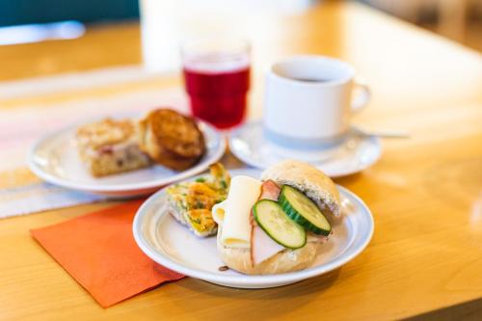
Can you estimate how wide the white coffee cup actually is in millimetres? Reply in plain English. The real width of the white coffee cup is roughly 86 mm.
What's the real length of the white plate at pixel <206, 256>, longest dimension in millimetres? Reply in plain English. The longest visible dimension of the white plate at pixel <206, 256> is 174 mm.
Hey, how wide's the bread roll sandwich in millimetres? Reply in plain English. Edge to edge, the bread roll sandwich spans 96 mm.
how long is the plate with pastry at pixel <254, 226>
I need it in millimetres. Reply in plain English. From one end to the other, the plate with pastry at pixel <254, 226> is roughly 176 mm.
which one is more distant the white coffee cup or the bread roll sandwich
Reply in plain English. Between the white coffee cup and the bread roll sandwich, the greater distance from the camera belongs to the white coffee cup.
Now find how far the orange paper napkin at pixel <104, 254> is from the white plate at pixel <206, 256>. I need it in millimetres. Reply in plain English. In the real scene, the white plate at pixel <206, 256> and the orange paper napkin at pixel <104, 254> are separated by 81 mm, point to point.
